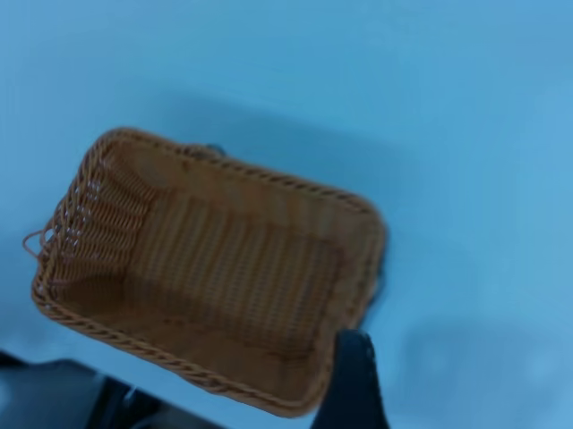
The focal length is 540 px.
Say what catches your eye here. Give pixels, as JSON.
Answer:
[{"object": "brown basket", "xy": [225, 268]}]

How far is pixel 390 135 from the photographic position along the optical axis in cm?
59.7

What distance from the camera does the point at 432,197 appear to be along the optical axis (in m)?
0.577

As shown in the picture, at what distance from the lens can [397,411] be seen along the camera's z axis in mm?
91

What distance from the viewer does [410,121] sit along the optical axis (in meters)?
0.596
